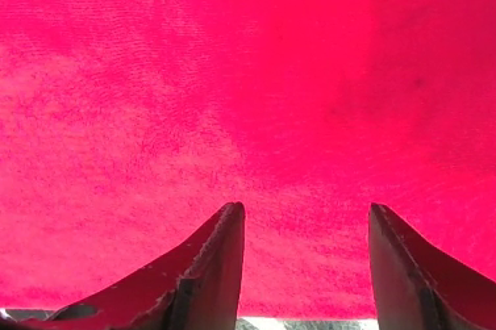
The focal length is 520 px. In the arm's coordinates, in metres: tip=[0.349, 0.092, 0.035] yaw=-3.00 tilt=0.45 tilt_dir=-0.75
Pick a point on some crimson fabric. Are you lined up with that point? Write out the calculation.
Crimson fabric: at (149, 26)
Where the gripper would land: (327, 169)
Offset right in the image ≈ -0.057 m
Offset up in the image ≈ 0.044 m
Image right, in the arm's axes = (cos(yaw), sin(yaw)) = (cos(-3.00), sin(-3.00)) = (-0.990, -0.141)
Image up, in the arm's axes = (-sin(yaw), cos(yaw)) = (0.141, -0.990)
Move = offset right × image right + offset up × image up = -0.057 × (-0.990, -0.141) + 0.044 × (0.141, -0.990) = (0.063, -0.036) m
Goal = tip + move = (0.349, 0.092) + (0.063, -0.036) = (0.412, 0.056) m
Length of the move = √(0.063² + (-0.036)²) = 0.073 m
Lined up (within 0.02 m)? 0.073 ≥ 0.02, so no
